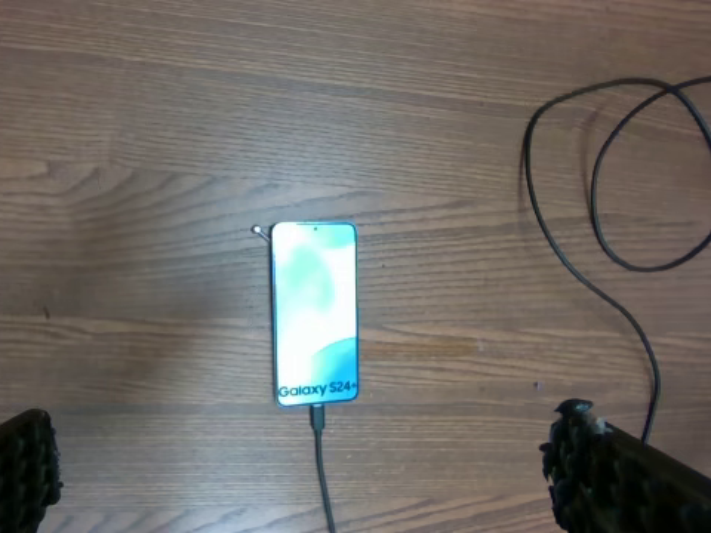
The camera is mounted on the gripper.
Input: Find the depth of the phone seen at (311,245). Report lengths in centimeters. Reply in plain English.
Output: From the viewpoint of this photo, the phone seen at (311,245) is 41.2 cm away.
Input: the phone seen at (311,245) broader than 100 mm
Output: No
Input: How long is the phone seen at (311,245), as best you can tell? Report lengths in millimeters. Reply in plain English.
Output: At full length, the phone seen at (311,245) measures close to 156 mm.
